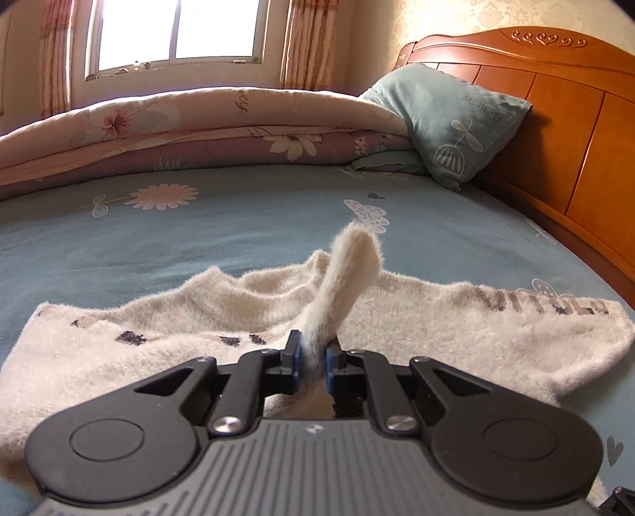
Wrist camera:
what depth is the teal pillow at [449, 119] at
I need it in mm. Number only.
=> 712
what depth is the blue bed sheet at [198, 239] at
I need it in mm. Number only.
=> 397
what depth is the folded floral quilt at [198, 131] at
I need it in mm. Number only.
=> 650
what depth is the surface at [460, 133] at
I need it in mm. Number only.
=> 691
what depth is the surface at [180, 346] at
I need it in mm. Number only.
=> 212
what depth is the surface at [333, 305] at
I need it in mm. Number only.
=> 139
